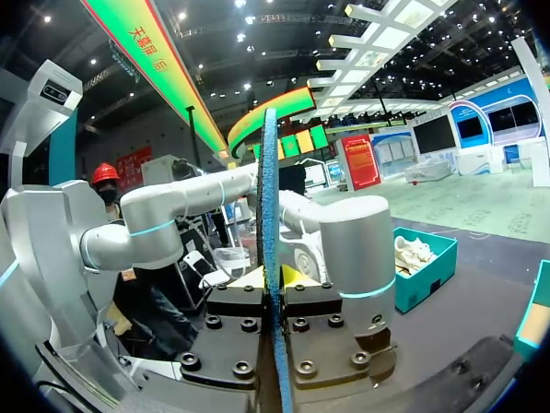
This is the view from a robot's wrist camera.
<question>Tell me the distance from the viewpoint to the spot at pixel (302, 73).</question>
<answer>640.9 cm</answer>
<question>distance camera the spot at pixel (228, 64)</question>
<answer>526.7 cm</answer>
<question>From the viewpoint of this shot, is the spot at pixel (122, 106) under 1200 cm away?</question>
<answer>Yes</answer>
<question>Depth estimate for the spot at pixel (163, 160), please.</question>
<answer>452.8 cm</answer>
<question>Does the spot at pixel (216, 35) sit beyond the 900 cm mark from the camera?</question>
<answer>No</answer>
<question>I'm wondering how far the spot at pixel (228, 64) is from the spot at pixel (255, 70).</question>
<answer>109.0 cm</answer>
